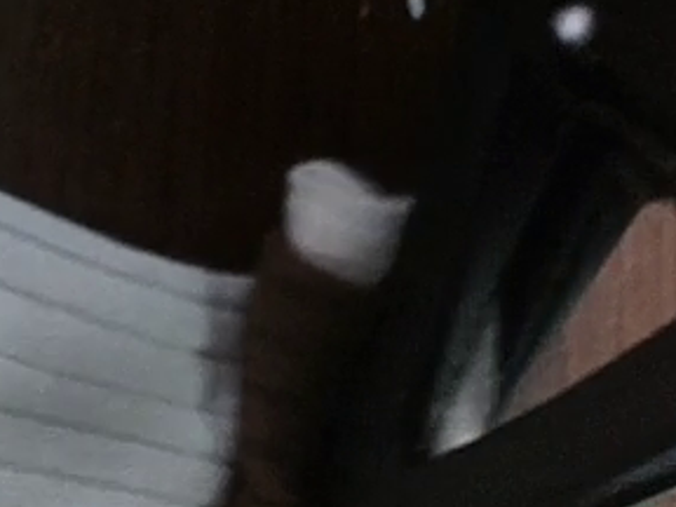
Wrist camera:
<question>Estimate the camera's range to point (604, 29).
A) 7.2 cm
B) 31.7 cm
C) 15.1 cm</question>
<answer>A)</answer>
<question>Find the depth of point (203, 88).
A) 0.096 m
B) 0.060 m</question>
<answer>A)</answer>
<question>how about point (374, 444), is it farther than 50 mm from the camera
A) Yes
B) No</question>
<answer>A)</answer>
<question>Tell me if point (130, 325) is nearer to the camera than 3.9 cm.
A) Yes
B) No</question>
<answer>B)</answer>
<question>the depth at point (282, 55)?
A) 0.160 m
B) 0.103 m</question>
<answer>B)</answer>
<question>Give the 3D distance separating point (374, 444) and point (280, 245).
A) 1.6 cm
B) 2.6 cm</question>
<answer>B)</answer>
